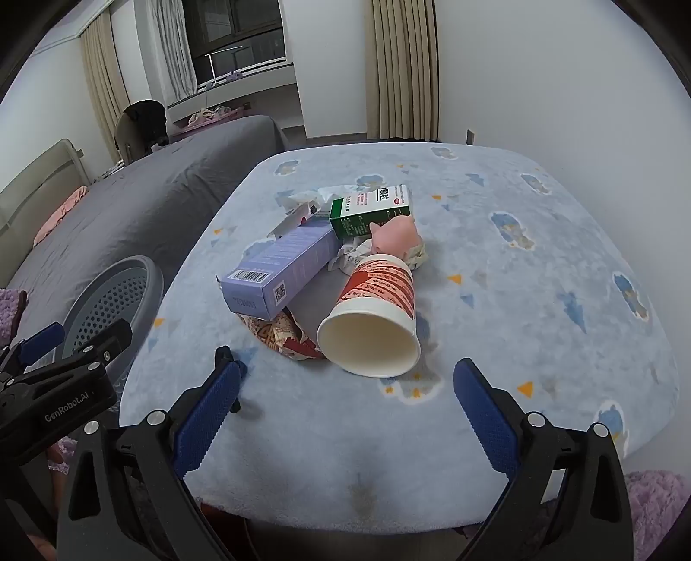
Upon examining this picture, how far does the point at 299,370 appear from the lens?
0.212 m

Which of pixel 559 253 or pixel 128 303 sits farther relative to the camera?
pixel 128 303

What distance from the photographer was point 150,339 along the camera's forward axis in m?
0.244

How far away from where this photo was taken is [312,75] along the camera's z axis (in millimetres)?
1493

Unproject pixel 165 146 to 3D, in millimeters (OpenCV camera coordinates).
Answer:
(-1455, -1193, 1505)

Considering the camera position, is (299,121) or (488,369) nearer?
(488,369)

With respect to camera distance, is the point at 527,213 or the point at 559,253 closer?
the point at 559,253

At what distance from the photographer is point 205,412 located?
7.6 cm

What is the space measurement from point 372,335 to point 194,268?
272 mm

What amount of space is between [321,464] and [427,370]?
4.30 inches

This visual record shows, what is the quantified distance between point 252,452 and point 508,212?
0.436 meters

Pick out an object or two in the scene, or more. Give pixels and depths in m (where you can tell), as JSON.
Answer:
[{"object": "green-and-white box", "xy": [372, 210], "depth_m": 0.239}, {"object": "light blue cloth", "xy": [497, 301], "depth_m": 0.235}, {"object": "crumpled printed wrapper", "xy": [284, 336], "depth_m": 0.196}, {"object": "purple box", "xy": [280, 272], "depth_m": 0.195}, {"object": "grey perforated bin", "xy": [112, 301]}, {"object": "red-and-white paper cup", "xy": [376, 319], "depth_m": 0.162}]

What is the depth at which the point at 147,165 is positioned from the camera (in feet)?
2.878

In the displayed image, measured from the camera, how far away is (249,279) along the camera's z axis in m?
0.186

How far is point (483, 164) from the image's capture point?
459 millimetres

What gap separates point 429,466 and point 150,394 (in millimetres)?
261

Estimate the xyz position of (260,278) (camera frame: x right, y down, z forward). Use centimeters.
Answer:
(-6.3, -1.2, 18.5)

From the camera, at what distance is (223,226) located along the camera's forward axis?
1.243 ft
